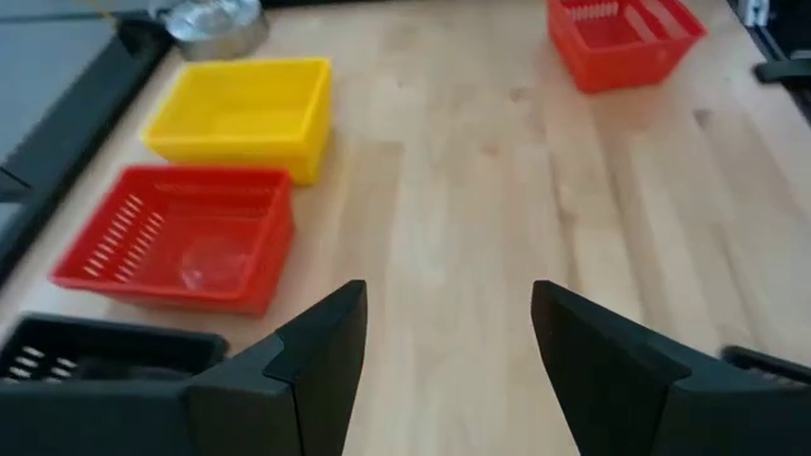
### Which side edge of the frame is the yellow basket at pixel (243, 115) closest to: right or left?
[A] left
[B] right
A

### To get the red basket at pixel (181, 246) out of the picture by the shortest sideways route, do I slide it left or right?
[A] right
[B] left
B

